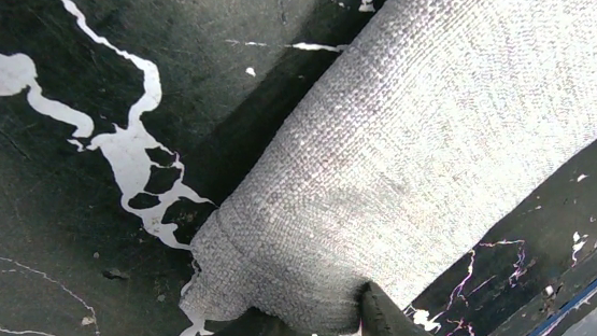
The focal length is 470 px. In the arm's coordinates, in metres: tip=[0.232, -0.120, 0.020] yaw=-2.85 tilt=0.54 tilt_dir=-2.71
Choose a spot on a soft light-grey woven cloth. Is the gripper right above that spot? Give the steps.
Soft light-grey woven cloth: at (505, 59)
Where the gripper would land: (315, 271)
Offset right in the image ≈ 0.036 m
Offset up in the image ≈ 0.074 m
Image right, in the arm's axes = (cos(yaw), sin(yaw)) = (cos(-2.85), sin(-2.85)) = (-0.958, -0.287)
Image up, in the arm's axes = (-sin(yaw), cos(yaw)) = (0.287, -0.958)
Move = offset right × image right + offset up × image up = 0.036 × (-0.958, -0.287) + 0.074 × (0.287, -0.958) = (-0.013, -0.081) m
New position = tip + move = (0.232, -0.120) + (-0.013, -0.081) = (0.219, -0.201) m
Distance to move = √((-0.013)² + (-0.081)²) = 0.082 m
Lined up (within 0.02 m)? 0.082 ≥ 0.02, so no
